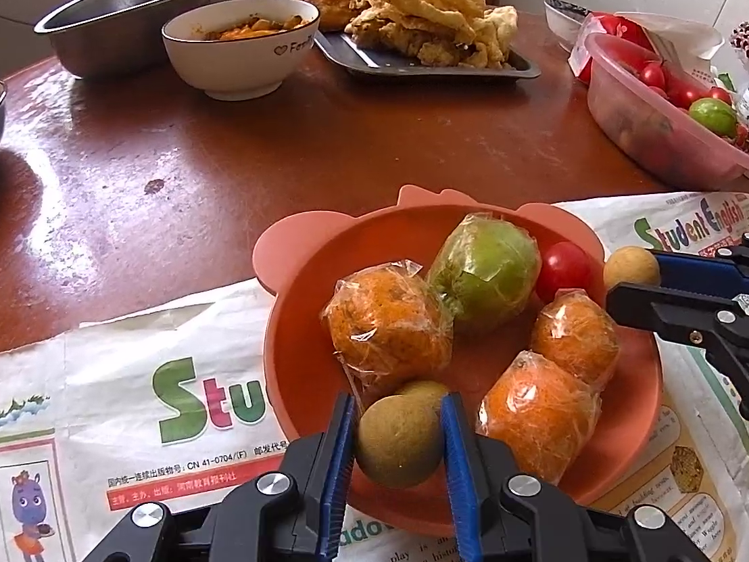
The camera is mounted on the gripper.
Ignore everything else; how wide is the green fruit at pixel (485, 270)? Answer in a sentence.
It's about 3.7 centimetres across.
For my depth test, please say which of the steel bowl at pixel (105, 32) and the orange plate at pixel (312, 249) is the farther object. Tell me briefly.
the steel bowl
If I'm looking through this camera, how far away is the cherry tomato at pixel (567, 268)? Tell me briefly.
Maybe 16.3 centimetres.
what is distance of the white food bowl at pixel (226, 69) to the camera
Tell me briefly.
Somewhere near 21.5 centimetres.
